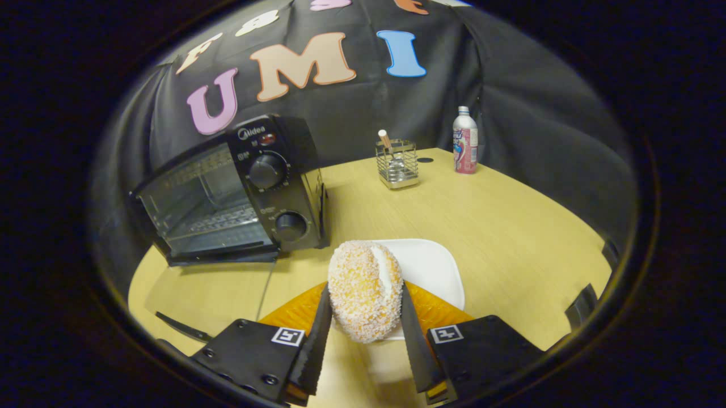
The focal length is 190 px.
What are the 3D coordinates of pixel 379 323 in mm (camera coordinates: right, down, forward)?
(8, 86, 103)

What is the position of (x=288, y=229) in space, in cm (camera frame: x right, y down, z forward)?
(-9.1, 2.4, 19.9)

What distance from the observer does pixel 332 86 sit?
493mm

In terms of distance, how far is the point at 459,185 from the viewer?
36.8 centimetres

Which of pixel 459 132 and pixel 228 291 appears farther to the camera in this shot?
pixel 459 132

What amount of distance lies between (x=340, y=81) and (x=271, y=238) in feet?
2.026

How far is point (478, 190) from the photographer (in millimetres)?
338

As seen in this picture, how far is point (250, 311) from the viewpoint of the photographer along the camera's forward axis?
6.43 inches

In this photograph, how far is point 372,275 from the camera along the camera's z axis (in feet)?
0.393

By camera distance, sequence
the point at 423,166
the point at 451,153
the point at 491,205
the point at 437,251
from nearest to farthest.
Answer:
the point at 437,251
the point at 491,205
the point at 423,166
the point at 451,153

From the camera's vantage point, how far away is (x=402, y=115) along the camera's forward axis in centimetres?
59.5

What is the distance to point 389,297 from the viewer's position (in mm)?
112

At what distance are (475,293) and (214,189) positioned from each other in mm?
560

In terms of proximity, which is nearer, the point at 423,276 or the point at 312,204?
the point at 423,276

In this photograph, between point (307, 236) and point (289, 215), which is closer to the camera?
point (289, 215)

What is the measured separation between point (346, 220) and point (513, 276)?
274 millimetres

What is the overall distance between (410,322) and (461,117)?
0.454 meters

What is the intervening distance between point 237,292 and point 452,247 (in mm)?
307

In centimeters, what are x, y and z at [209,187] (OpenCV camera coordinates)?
(-39.9, -7.0, 33.7)

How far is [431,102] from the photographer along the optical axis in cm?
56.5

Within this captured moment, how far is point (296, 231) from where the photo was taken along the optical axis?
20.5 centimetres

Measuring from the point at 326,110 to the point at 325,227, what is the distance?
505 millimetres

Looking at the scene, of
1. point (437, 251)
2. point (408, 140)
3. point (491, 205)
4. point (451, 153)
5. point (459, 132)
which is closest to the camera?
point (437, 251)
